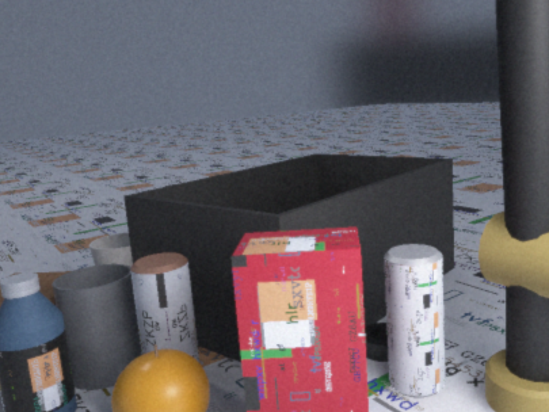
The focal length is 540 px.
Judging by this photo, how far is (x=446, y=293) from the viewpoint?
2.377 feet

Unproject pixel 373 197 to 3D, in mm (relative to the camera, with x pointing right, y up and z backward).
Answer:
(117, 10, -630)

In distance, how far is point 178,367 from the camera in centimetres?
46.1

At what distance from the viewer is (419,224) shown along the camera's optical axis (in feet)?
2.36

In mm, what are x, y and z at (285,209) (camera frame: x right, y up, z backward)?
(19, -5, -899)

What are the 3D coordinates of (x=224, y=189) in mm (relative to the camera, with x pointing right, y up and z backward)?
(-71, 25, -797)

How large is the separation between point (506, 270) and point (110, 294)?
0.38 metres

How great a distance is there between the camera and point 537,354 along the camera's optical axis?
1.423ft

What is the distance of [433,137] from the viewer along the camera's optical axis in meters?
2.59

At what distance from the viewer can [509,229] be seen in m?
0.43

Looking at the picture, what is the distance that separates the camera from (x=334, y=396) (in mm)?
410

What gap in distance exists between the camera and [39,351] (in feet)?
1.65

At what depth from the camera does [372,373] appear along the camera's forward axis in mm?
548
